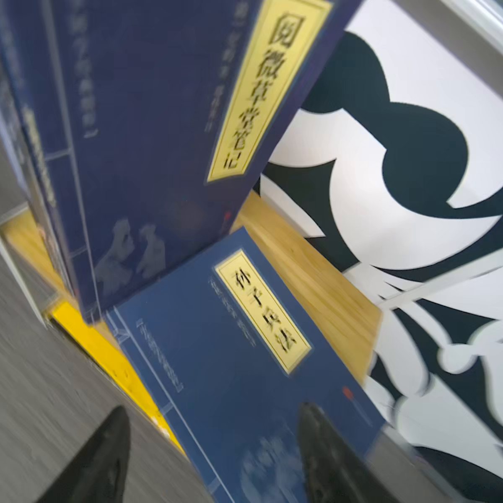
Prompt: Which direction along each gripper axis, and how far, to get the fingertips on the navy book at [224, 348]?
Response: 0.7 cm to the right; 6.1 cm down; 9.2 cm forward

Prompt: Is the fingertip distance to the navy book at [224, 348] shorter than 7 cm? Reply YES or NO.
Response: NO

